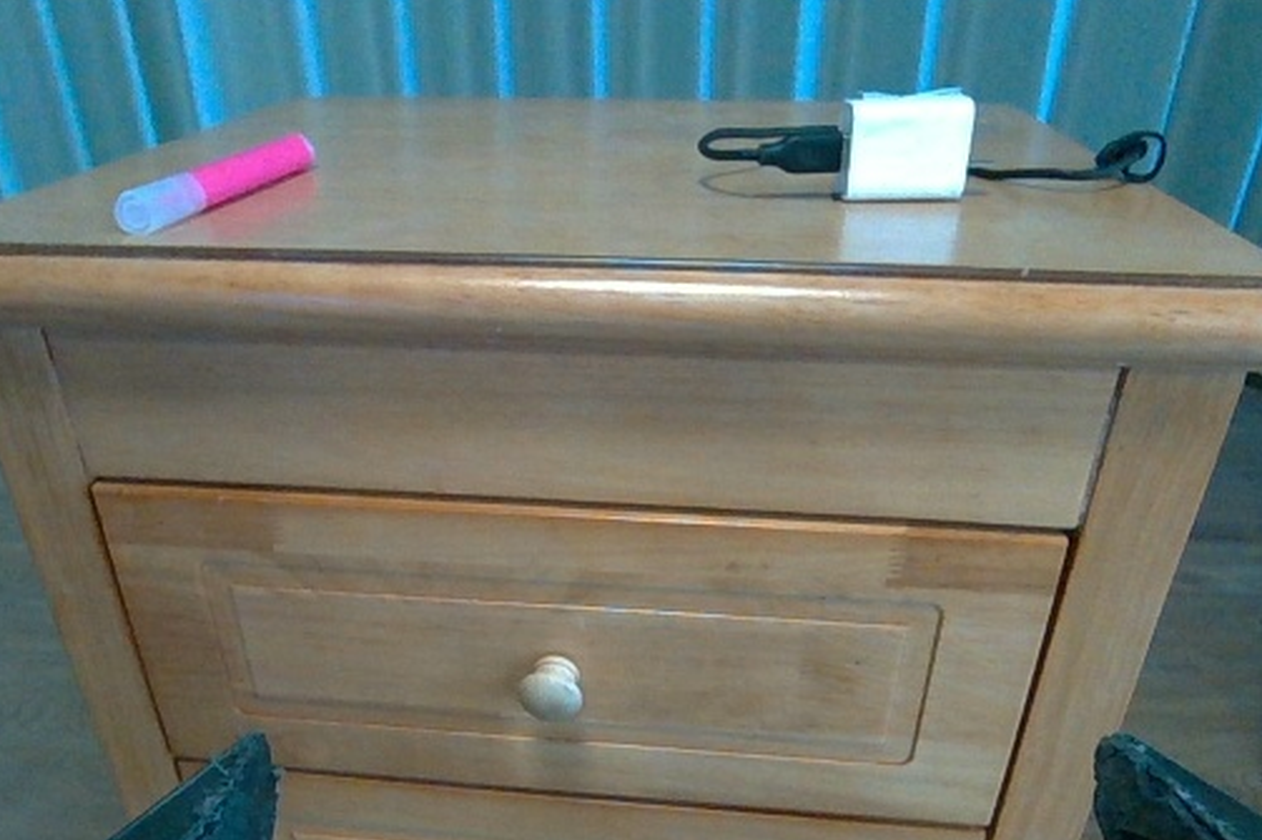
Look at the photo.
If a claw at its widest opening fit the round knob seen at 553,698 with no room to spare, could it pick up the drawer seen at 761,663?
no
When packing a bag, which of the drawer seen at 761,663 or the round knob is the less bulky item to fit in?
the round knob
